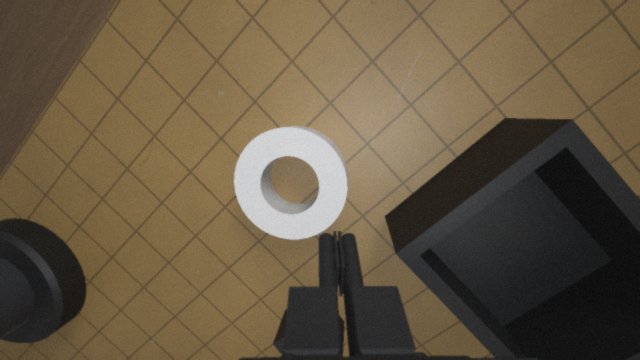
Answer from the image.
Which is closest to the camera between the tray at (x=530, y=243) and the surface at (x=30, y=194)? Going with the tray at (x=530, y=243).
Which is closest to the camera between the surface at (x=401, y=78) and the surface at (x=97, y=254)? Going with the surface at (x=401, y=78).
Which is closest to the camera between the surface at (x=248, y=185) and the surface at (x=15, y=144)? Going with the surface at (x=248, y=185).
